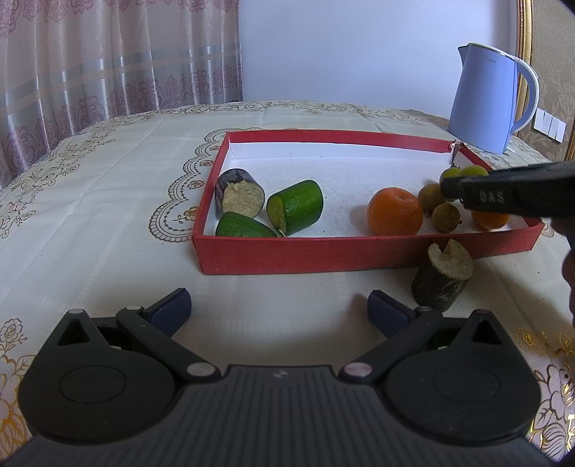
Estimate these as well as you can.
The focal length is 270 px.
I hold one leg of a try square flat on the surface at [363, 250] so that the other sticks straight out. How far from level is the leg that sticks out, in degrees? 7°
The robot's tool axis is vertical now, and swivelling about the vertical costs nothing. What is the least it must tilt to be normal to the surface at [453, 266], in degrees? 2°
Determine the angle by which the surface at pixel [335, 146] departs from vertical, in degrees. 17°
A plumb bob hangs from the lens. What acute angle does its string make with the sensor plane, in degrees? 40°
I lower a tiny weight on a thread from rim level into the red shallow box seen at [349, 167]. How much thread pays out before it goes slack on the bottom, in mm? 31 millimeters
